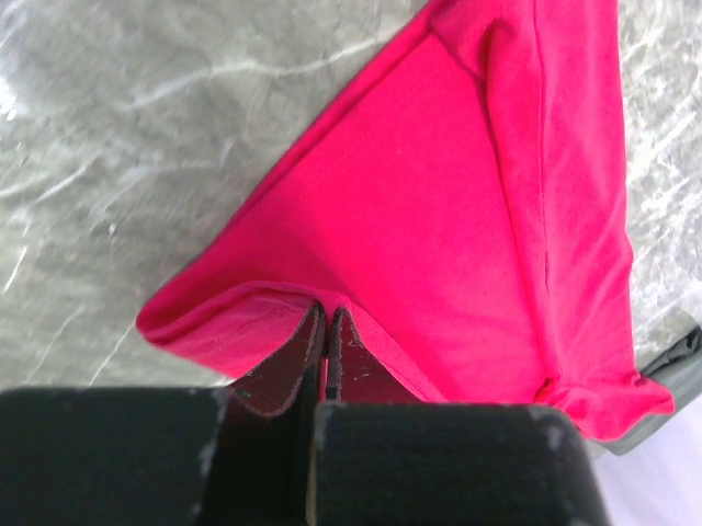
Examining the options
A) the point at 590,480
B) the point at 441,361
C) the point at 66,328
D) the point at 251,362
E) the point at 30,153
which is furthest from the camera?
the point at 441,361

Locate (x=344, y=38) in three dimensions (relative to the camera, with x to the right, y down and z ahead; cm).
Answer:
(-0.2, -8.2, 15.4)

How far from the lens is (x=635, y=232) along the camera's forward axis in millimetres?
331

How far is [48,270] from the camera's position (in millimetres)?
155

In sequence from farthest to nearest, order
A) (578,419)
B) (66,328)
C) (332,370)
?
(578,419), (66,328), (332,370)

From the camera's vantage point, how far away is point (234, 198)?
0.560 feet

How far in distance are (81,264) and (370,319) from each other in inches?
5.67

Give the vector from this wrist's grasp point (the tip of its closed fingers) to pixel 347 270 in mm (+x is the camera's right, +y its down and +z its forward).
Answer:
(5, -15, 67)

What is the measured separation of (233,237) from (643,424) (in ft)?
2.228

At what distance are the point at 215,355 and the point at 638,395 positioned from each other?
0.517m

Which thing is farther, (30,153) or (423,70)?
(423,70)

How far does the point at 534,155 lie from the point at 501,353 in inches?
7.00

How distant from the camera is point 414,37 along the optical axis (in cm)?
16.3

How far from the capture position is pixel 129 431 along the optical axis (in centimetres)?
3.2

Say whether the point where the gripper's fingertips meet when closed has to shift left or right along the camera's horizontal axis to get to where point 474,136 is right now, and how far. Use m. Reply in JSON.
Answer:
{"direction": "right", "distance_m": 0.065}

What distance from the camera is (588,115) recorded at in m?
0.219

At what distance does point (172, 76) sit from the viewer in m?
0.137

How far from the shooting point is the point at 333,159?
178mm

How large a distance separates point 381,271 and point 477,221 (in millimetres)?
62

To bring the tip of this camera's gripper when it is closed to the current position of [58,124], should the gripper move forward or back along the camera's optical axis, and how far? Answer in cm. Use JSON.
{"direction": "back", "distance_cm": 1.8}

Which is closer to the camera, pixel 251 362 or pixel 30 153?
pixel 30 153

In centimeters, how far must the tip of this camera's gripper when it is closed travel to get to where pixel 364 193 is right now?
6.9

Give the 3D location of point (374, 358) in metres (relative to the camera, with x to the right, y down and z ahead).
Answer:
(0.006, 0.021, 0.097)

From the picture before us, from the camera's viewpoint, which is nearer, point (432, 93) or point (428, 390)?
point (432, 93)

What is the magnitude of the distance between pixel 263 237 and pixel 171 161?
49 mm

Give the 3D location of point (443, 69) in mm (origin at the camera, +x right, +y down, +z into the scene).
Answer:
(38, -80, 174)

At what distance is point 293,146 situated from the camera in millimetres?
168
